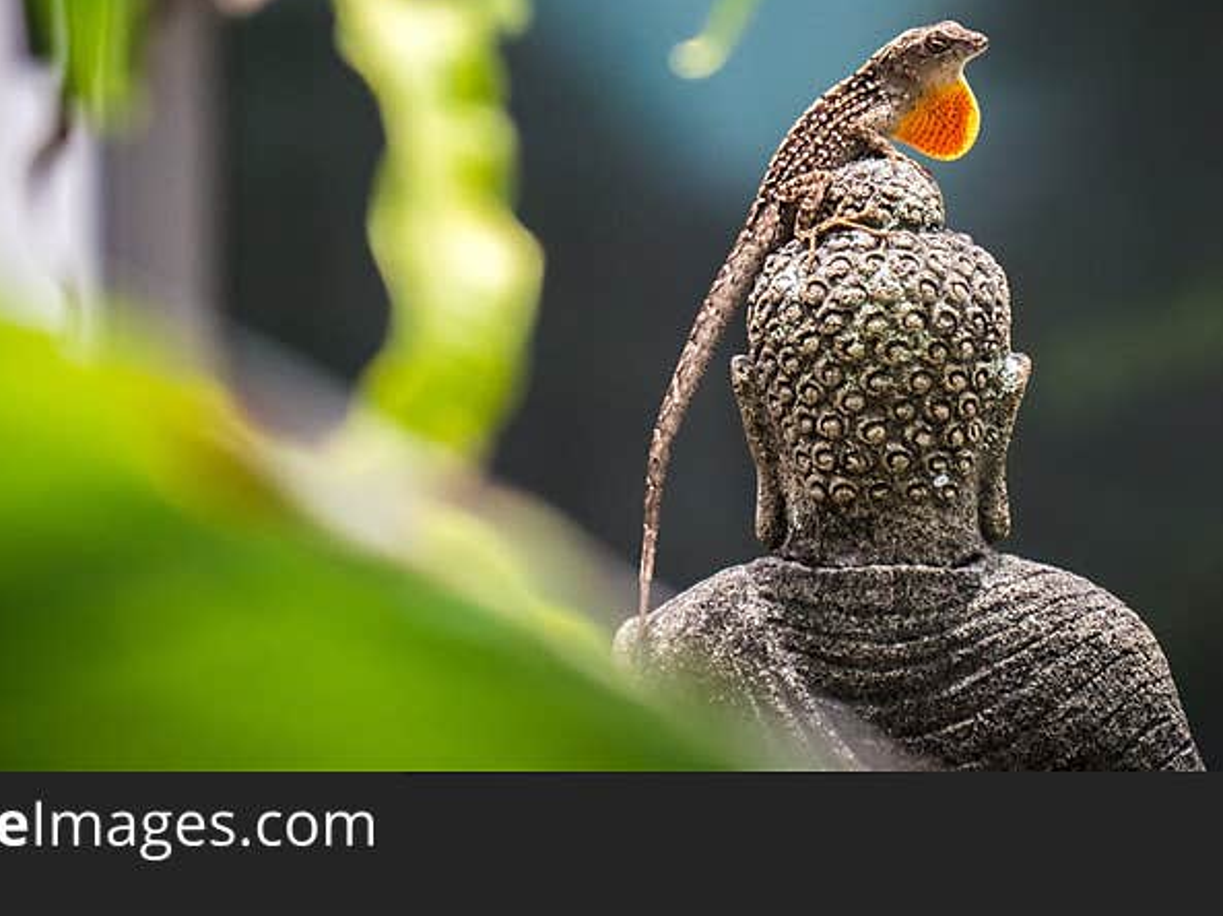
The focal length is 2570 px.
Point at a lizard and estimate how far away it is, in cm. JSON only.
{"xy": [801, 170], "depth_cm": 66.6}
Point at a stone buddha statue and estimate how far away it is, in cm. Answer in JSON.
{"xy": [904, 522], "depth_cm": 65.4}
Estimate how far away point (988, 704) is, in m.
0.645
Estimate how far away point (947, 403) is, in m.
0.653
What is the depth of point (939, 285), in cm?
65.3
